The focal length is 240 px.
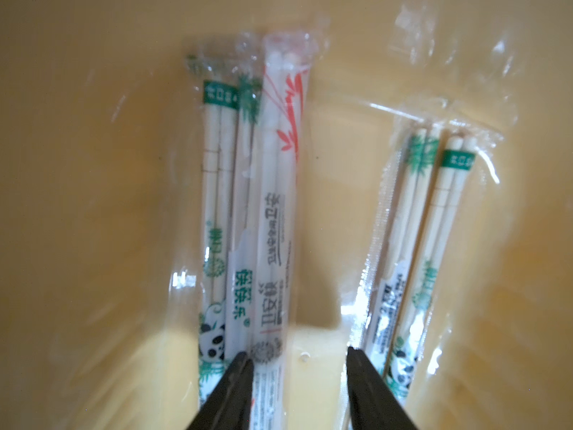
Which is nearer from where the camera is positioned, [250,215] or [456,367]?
[250,215]

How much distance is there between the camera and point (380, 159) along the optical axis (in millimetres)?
90

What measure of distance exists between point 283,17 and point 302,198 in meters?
0.06

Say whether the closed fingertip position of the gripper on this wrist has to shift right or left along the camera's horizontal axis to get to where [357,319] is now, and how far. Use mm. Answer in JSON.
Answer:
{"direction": "right", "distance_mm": 26}

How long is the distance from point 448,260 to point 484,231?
1.8 cm

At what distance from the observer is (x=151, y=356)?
0.11 meters

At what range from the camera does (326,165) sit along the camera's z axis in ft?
0.30

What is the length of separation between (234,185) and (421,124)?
72mm

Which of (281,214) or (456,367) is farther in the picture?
(456,367)

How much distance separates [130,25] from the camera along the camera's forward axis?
82 mm

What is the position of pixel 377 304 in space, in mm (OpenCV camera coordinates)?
(40, 37, 103)

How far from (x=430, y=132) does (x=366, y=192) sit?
0.03 meters

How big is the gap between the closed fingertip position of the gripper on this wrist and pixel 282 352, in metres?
0.01

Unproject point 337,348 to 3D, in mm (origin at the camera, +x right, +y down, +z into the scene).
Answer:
(24, 58, 109)

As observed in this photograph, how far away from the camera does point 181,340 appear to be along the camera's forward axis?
0.358 feet

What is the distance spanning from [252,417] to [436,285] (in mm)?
95

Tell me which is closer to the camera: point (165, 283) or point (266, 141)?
point (266, 141)

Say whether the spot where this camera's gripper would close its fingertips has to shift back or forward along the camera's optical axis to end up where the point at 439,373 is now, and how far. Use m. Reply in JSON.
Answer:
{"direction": "forward", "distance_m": 0.018}

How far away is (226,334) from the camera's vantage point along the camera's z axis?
94mm

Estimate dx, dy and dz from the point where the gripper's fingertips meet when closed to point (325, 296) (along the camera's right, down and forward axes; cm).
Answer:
(1.0, -1.8, 0.9)

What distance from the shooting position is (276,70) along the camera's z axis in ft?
0.26

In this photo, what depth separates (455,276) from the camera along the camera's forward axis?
0.10 m

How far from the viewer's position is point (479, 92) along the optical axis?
0.270 feet

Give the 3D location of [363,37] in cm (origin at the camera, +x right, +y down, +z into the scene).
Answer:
(2.6, -5.6, 8.0)

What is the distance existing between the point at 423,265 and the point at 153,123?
11.7cm
